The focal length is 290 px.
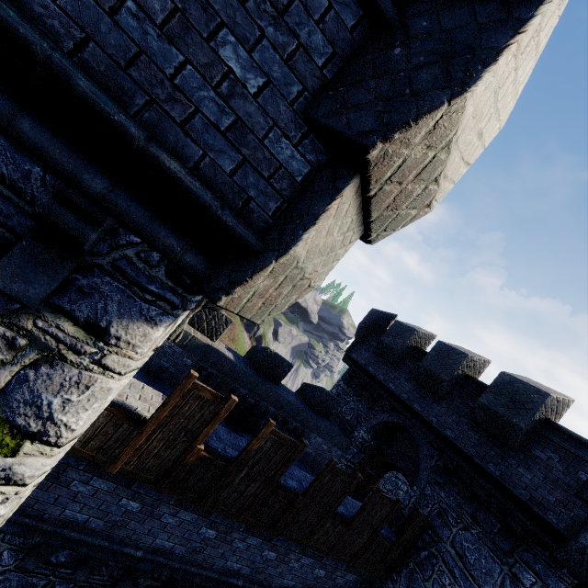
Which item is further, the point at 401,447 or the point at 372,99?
the point at 401,447

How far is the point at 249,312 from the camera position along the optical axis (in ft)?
7.87

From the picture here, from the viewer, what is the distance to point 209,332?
9.76m

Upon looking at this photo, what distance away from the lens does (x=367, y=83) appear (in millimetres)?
1862

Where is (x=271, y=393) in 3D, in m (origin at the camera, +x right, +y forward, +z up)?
(-0.79, 10.36, -3.51)

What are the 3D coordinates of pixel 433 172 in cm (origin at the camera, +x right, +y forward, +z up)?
(108, 227, 94)

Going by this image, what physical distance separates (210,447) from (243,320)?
55.5m

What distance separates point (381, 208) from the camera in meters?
2.40

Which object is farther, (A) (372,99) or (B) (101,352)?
(B) (101,352)

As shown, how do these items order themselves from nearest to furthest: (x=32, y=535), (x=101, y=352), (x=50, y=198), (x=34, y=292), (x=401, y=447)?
(x=50, y=198)
(x=34, y=292)
(x=101, y=352)
(x=32, y=535)
(x=401, y=447)

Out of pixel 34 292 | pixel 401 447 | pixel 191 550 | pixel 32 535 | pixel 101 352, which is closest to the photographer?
pixel 34 292

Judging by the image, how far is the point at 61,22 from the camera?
1467 mm

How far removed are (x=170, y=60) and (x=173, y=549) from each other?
8382mm

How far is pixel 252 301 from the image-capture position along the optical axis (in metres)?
2.26

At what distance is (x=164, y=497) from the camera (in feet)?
19.4

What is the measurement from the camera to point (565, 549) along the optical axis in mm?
6352

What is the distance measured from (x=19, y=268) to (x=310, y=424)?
10.9 meters

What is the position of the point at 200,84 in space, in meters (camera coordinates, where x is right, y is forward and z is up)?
(-0.55, 1.72, 1.22)

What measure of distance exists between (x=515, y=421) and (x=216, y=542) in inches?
323

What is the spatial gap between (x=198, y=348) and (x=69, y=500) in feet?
14.7

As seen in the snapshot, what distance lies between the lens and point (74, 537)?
5406 millimetres

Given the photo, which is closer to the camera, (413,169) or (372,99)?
(372,99)

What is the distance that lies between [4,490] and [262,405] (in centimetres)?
839
